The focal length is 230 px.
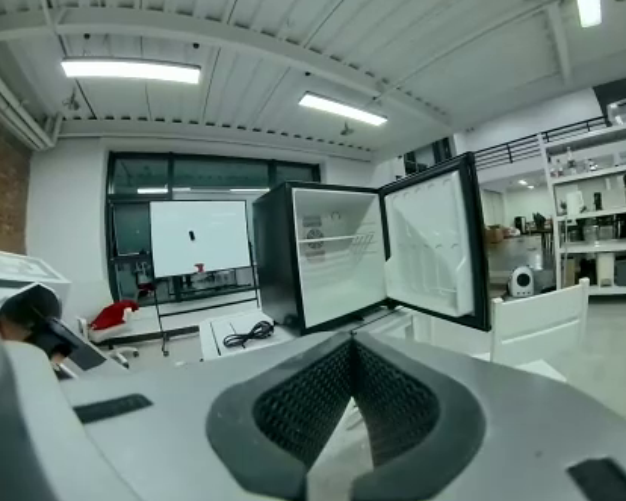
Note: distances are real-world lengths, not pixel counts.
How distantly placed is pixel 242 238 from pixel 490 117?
4077 millimetres

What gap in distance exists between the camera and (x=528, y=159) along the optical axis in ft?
8.52

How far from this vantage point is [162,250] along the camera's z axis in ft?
8.53

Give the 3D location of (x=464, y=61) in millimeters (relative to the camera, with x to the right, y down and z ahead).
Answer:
(1600, -2065, 1657)

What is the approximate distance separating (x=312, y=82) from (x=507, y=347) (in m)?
2.89

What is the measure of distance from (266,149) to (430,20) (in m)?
2.99

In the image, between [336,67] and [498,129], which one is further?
[498,129]

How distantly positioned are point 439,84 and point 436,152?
5.355 feet

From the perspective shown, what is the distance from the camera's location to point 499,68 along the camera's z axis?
163.7 cm

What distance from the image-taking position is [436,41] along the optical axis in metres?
1.47

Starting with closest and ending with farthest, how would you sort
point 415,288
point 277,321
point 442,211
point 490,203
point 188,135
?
1. point 442,211
2. point 415,288
3. point 277,321
4. point 188,135
5. point 490,203

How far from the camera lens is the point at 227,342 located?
726 mm

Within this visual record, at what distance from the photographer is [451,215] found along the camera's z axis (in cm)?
54.9

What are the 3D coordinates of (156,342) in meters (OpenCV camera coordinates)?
(-1.957, 1.163, 2.609)

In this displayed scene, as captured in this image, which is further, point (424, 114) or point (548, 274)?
point (424, 114)

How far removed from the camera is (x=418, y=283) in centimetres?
71.1

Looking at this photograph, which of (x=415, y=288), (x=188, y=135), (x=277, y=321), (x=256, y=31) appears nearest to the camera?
(x=415, y=288)

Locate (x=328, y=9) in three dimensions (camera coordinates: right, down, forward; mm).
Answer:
(39, -1887, 1256)

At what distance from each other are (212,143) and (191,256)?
1731 millimetres

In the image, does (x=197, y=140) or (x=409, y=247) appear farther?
(x=197, y=140)

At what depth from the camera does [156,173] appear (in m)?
3.15

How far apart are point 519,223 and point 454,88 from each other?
267.5 centimetres

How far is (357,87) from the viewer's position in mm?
2090
